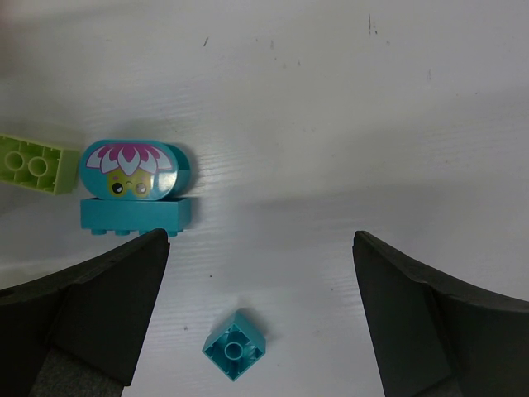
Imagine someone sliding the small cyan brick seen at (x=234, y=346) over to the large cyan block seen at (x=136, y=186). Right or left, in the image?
left
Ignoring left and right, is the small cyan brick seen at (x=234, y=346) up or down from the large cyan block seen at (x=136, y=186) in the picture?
down
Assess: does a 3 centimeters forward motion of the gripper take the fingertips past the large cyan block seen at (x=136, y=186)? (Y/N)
N
